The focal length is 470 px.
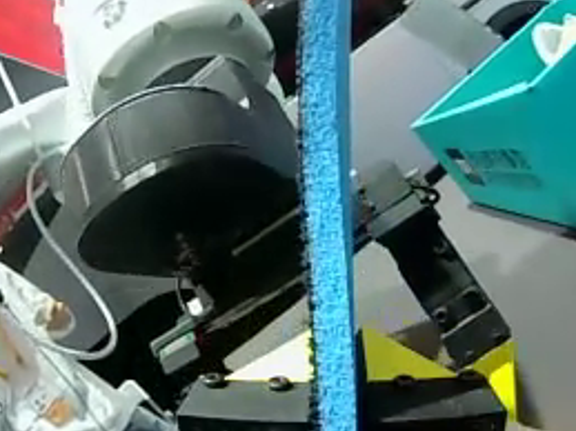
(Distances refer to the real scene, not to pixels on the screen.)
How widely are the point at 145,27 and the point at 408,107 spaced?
2.47 metres

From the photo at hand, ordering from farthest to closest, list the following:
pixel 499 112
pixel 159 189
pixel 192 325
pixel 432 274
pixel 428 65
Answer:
pixel 428 65 > pixel 499 112 > pixel 192 325 > pixel 432 274 > pixel 159 189

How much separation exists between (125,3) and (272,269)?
13.4cm

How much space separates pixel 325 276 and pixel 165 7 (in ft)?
0.52

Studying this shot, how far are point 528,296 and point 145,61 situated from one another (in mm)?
322

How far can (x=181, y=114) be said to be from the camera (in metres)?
0.14

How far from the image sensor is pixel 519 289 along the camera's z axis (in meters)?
0.36

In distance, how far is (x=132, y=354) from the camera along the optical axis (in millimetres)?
2600

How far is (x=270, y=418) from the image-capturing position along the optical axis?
0.258 feet

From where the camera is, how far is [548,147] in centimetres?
29.5

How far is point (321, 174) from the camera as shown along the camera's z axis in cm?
7.4

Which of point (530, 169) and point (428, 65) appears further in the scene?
point (428, 65)

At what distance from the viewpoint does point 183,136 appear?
0.14 metres

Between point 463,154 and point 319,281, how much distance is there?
1.523 feet

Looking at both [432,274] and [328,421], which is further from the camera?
[432,274]

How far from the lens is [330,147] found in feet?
0.24

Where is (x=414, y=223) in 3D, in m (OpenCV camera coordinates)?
(0.044, 0.003, 0.160)

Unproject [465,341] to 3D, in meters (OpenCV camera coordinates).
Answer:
(0.058, 0.043, 0.146)

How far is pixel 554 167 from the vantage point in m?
0.31

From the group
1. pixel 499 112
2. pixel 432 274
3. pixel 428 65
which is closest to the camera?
pixel 432 274

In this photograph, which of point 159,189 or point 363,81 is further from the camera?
point 363,81

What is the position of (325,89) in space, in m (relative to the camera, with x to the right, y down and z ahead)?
(0.006, -0.020, 0.071)

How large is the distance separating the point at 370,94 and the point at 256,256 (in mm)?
2442
